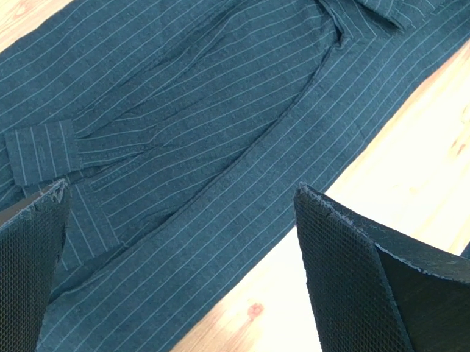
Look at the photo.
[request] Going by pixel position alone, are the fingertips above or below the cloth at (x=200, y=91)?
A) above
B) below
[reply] B) below
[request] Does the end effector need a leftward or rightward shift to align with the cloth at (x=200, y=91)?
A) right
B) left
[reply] A) right
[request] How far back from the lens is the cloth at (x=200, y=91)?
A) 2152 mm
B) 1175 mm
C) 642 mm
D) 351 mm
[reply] D) 351 mm
